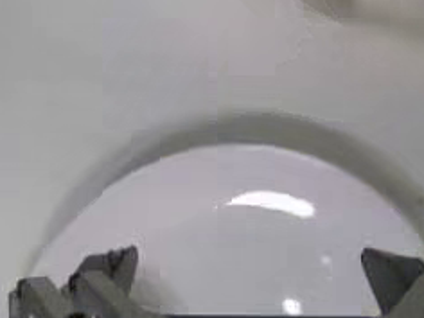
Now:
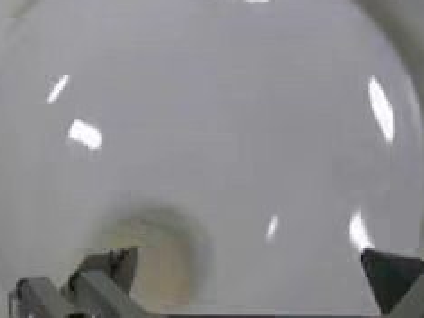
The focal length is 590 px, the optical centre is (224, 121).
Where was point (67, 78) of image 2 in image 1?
hidden
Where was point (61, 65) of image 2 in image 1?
hidden
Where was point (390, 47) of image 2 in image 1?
[389, 201]
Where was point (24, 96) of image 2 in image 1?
out of view
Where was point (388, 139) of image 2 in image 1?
hidden
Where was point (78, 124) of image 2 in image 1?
out of view
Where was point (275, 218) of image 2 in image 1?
out of view
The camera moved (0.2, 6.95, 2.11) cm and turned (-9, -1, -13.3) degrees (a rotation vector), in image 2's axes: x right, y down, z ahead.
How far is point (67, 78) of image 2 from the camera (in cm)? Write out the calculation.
In image 1: hidden, so can't triangulate
Depth ≈ 41.3 cm
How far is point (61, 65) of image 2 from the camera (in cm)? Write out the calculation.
In image 1: hidden, so can't triangulate
Depth ≈ 41.0 cm
